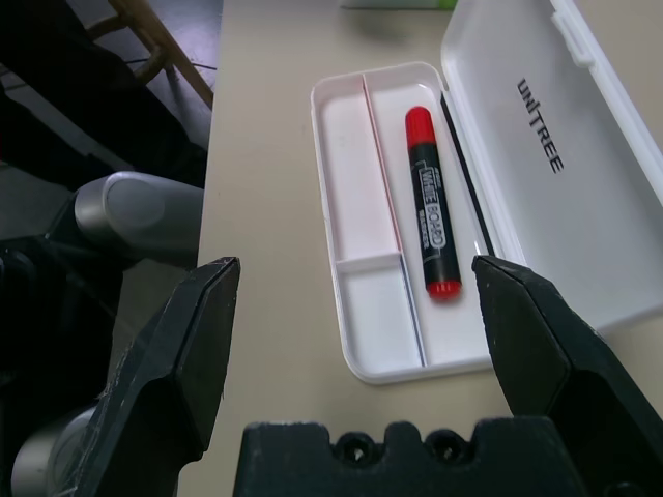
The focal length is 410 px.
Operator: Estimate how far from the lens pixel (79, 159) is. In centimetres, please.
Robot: 105.2 centimetres
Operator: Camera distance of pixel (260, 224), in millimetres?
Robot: 250 millimetres
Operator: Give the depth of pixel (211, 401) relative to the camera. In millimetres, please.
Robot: 95 millimetres
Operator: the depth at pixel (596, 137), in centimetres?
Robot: 15.3 centimetres
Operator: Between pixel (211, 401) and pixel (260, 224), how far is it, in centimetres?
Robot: 16.4 centimetres
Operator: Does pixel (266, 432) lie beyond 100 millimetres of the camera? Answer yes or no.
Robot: no
